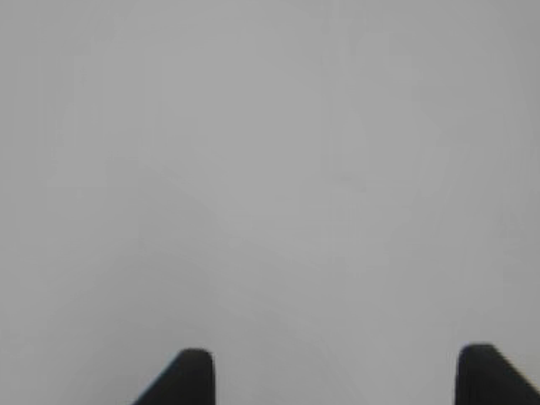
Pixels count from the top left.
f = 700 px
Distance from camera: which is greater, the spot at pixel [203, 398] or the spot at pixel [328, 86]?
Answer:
The spot at pixel [328, 86]
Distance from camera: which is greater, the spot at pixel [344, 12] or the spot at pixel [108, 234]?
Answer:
The spot at pixel [344, 12]
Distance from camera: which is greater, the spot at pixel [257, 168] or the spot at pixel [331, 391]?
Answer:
The spot at pixel [257, 168]
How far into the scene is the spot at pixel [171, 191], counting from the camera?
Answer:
45.7 cm
